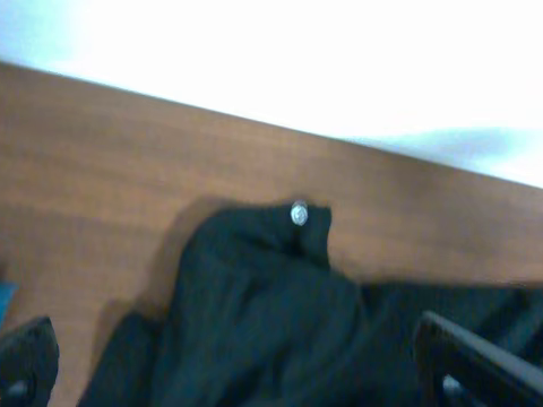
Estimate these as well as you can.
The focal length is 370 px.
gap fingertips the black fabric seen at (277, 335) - 26.6 cm
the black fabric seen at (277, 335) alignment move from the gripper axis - right 3.8 cm, down 18.9 cm
